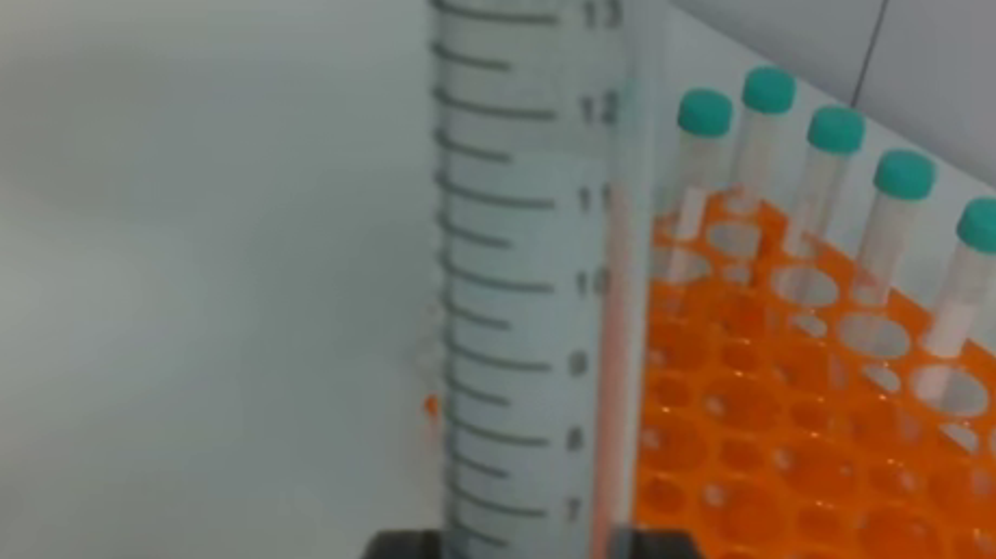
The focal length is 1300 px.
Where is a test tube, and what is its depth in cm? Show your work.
Pixel: (839, 128)
Edge pixels: (795, 257), (844, 109)
Apparent size = sqrt((844 - 795)**2 + (257 - 109)**2) = 156 px
Real size ~ 6.4 cm
Depth = focal length * real size / apparent size = 1300 * 6.4 / 156 = 53.3 cm
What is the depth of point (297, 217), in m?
0.621
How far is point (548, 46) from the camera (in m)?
0.084
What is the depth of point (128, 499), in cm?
47.6
